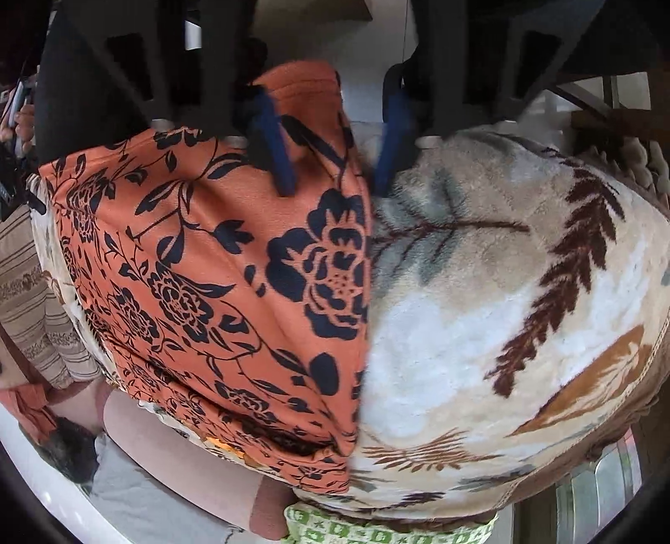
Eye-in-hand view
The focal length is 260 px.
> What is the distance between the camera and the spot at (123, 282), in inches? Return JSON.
{"value_in": 7.4}
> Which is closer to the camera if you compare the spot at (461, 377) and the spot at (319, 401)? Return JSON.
{"value": "spot at (461, 377)"}
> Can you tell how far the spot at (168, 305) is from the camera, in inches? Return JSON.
{"value_in": 6.8}
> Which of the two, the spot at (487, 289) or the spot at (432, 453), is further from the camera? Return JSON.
{"value": "spot at (432, 453)"}
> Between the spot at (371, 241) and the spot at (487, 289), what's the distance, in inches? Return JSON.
{"value_in": 2.6}
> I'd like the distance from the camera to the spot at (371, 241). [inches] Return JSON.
{"value_in": 4.6}
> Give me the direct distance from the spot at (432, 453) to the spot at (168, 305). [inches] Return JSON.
{"value_in": 11.4}
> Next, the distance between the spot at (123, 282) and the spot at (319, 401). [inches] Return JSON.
{"value_in": 8.5}
